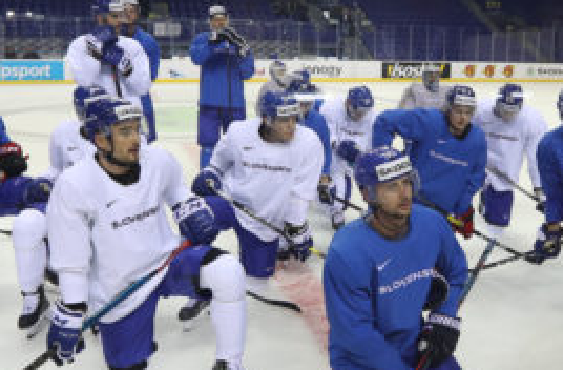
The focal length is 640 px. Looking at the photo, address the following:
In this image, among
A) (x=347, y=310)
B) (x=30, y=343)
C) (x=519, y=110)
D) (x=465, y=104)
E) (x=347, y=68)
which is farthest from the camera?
(x=347, y=68)

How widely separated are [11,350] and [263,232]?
1747 mm

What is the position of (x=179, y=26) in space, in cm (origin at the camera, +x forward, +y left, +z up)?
(1973, 299, 483)

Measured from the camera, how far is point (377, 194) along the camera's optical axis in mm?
2551

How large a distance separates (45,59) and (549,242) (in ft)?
54.6

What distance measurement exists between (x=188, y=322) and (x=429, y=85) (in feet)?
13.2

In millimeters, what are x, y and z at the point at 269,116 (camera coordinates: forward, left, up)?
(4486, 60, 480)

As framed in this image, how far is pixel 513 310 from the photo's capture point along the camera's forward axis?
160 inches

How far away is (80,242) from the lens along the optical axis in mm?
3109

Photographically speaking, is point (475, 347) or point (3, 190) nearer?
point (475, 347)

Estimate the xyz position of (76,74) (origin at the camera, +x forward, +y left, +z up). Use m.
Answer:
(6.18, 1.87, 1.04)

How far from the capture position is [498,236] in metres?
5.76

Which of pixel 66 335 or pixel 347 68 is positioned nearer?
pixel 66 335

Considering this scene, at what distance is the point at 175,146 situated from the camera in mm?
9643

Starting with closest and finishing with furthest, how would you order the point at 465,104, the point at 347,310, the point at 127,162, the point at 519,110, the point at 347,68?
1. the point at 347,310
2. the point at 127,162
3. the point at 465,104
4. the point at 519,110
5. the point at 347,68

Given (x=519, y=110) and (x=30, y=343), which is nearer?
(x=30, y=343)

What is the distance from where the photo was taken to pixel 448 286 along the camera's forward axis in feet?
9.13

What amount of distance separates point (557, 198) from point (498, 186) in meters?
1.75

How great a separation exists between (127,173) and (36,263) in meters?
1.09

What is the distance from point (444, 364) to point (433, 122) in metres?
2.66

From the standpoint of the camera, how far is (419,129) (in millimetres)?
5052

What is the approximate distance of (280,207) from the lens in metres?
4.74

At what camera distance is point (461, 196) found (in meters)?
5.11
